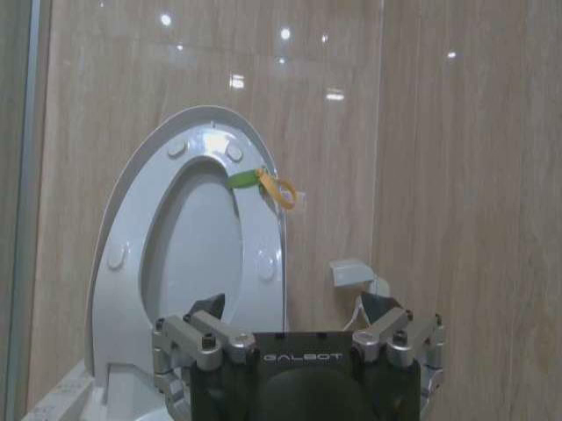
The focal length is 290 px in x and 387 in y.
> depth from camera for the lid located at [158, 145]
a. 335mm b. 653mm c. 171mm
b
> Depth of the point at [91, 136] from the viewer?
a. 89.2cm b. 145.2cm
a
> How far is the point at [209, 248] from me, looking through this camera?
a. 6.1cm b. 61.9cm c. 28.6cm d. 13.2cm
b
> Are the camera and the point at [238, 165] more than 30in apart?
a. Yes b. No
b
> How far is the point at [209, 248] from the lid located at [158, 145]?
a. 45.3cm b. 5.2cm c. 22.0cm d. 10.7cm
c
